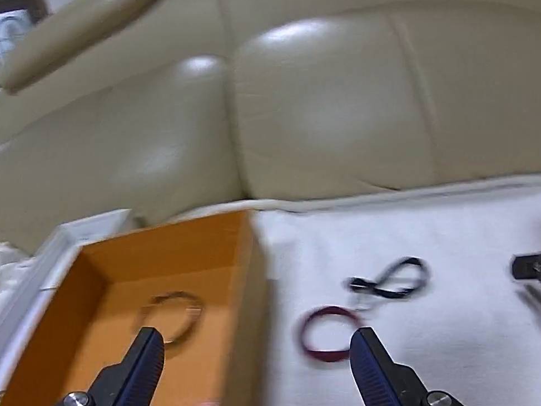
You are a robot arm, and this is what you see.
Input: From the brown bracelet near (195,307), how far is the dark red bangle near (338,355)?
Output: ~131mm.
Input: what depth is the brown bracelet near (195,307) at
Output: ~288mm.
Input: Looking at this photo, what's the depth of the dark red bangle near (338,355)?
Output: ~216mm.
